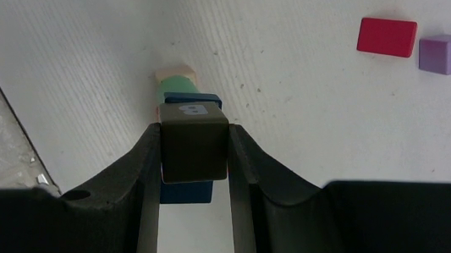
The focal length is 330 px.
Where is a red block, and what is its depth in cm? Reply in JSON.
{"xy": [387, 37], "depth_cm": 28.0}
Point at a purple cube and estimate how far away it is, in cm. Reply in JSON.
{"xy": [442, 52], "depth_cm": 28.5}
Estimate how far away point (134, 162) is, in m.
0.098
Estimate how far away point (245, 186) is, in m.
0.078
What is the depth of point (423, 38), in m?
0.306
